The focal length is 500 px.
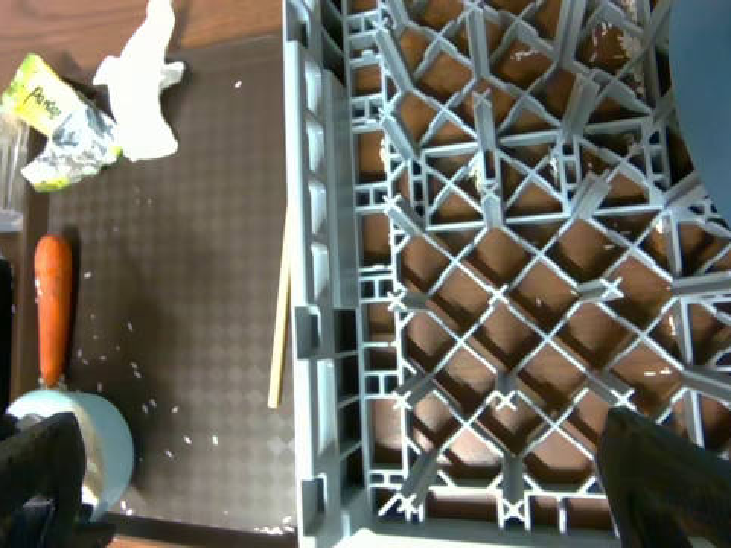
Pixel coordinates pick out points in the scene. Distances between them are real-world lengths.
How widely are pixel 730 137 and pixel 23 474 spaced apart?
0.785 feet

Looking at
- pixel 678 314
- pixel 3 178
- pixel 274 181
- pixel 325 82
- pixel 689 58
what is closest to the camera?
pixel 689 58

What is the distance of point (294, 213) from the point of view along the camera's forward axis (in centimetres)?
28.2

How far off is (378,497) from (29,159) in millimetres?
439

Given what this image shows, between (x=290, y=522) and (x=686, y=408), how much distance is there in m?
0.278

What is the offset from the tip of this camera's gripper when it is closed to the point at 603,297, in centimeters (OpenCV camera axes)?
(14.1, -2.1, 19.5)

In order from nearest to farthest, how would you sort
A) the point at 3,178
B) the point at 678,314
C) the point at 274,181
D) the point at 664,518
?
1. the point at 664,518
2. the point at 678,314
3. the point at 274,181
4. the point at 3,178

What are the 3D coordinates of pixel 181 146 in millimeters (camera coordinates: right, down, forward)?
(-160, -111, 423)

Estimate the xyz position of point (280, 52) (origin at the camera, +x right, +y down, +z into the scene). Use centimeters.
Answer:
(-7.0, -18.3, 40.3)

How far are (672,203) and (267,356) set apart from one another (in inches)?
11.58

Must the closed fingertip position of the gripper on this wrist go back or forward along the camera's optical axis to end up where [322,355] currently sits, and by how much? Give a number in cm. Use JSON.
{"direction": "forward", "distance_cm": 19.7}

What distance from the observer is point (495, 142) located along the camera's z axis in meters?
0.330

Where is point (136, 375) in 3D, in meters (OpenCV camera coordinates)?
(-0.197, 0.087, 0.417)

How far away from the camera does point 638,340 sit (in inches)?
11.96

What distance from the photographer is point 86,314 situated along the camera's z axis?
0.437m

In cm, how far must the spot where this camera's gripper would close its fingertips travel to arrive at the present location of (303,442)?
18.7

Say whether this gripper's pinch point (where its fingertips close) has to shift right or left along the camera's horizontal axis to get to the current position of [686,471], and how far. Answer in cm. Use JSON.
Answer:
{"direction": "right", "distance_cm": 5.0}

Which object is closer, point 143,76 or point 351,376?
point 351,376

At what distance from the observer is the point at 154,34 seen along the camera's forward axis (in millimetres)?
415

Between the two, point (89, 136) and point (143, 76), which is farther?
point (89, 136)

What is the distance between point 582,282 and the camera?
0.324 metres

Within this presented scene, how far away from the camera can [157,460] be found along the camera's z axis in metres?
0.404

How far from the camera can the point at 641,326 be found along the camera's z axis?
31.1cm

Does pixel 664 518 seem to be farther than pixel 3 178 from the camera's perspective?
No

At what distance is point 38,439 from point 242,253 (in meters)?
0.326

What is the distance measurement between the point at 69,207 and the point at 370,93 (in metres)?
0.304

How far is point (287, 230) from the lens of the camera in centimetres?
38.5
